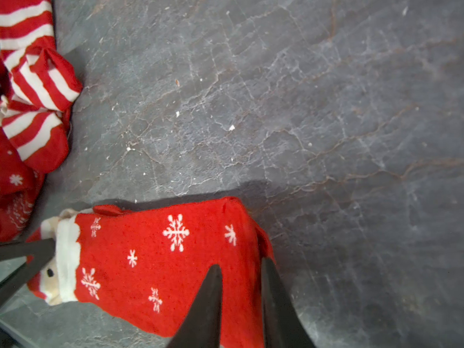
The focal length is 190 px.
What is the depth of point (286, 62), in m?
0.13
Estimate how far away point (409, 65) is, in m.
0.10
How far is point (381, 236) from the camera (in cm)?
10.0
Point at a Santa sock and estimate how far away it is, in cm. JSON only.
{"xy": [131, 262], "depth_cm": 14.1}
